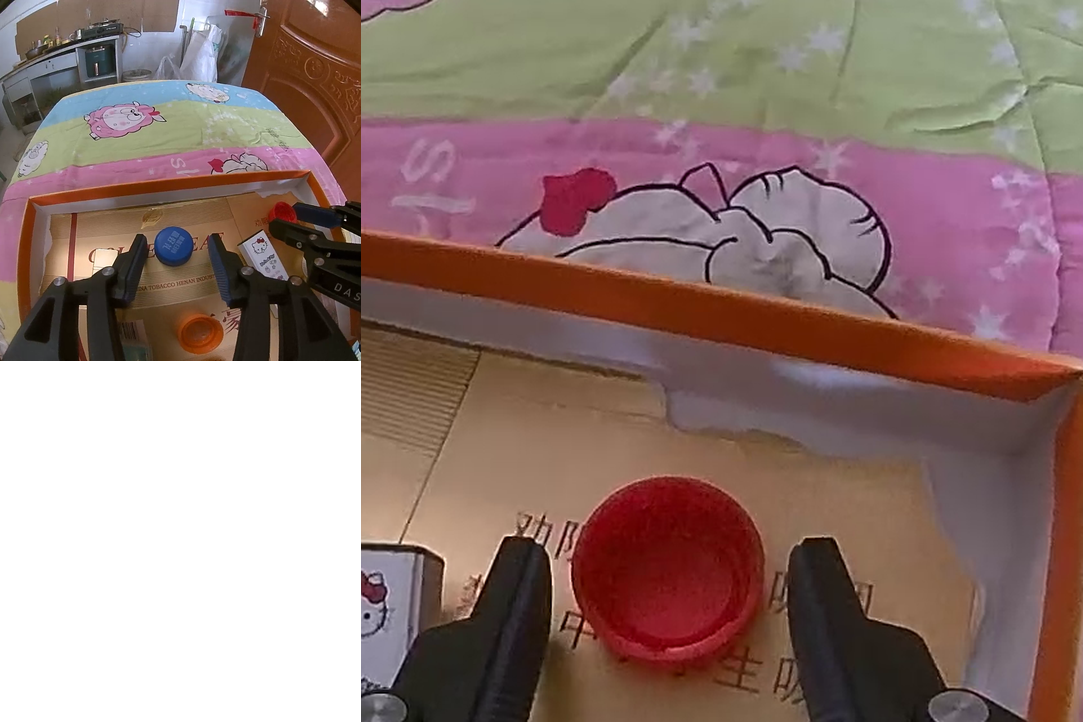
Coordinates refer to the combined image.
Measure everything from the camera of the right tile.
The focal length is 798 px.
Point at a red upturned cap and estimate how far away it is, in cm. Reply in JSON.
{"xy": [668, 569], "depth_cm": 12.1}
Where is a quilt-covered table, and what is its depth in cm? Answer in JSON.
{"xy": [820, 12], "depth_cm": 21.0}
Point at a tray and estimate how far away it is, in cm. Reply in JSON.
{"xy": [563, 295], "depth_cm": 13.5}
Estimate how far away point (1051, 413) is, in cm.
11.6
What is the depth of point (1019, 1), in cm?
21.2
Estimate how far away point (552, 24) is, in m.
0.219
